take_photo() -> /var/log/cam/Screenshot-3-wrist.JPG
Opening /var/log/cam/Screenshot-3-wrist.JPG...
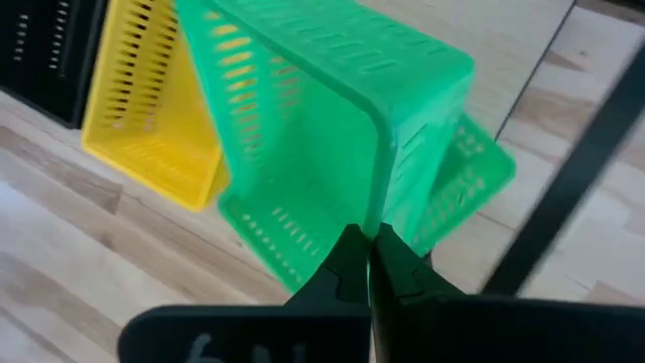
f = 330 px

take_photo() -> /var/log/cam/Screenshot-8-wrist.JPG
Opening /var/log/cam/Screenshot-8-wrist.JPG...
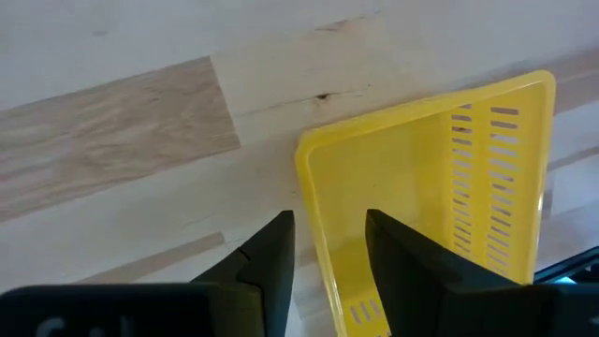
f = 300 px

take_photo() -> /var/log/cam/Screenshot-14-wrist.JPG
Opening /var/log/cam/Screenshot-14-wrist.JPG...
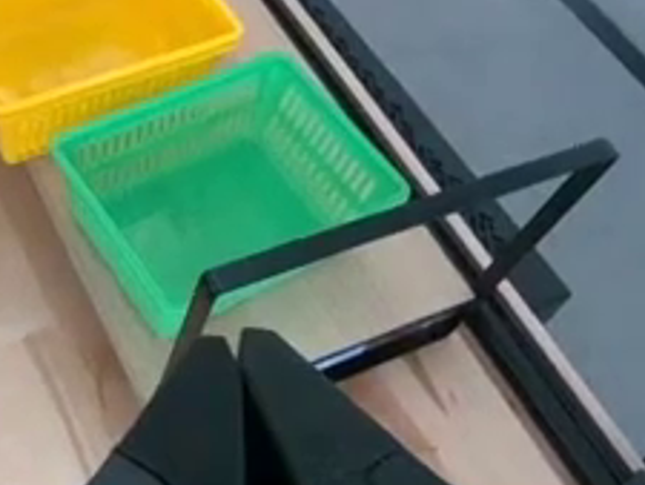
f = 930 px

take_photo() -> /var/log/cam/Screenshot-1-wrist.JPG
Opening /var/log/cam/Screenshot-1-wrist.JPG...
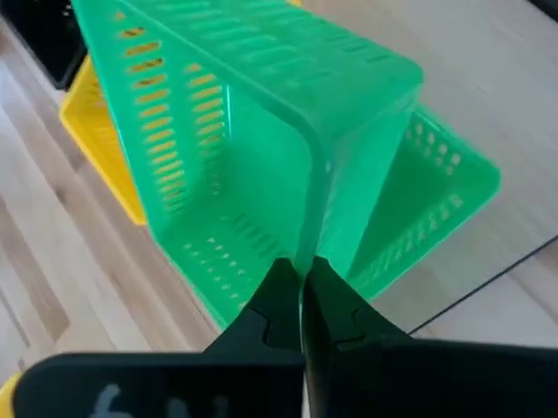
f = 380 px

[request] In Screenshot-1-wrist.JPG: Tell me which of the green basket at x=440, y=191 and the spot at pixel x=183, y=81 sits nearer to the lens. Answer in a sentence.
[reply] The spot at pixel x=183, y=81 is closer.
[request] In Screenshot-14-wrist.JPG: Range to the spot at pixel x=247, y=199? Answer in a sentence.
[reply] I'd estimate 54.3 cm.
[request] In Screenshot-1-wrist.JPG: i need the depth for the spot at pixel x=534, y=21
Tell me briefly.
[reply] Roughly 22.2 cm.
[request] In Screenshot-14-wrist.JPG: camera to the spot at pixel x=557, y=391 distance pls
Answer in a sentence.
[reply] The spot at pixel x=557, y=391 sits about 55.9 cm away.
